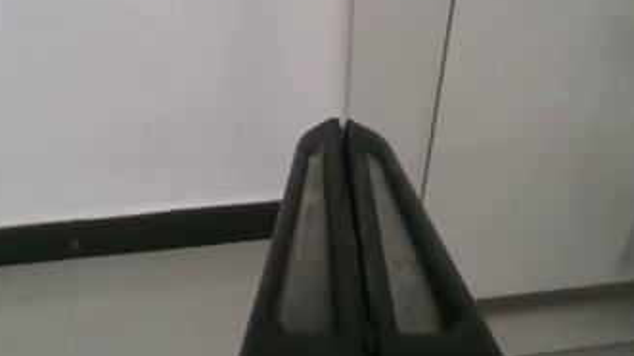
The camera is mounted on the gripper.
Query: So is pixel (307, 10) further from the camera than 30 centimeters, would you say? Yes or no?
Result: Yes.
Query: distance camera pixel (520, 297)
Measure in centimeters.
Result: 76.9 centimeters.
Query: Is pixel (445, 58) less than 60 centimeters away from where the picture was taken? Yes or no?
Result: Yes.
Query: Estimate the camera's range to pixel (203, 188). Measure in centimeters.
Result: 77.0 centimeters.
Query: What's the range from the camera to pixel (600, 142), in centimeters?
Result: 53.1 centimeters.
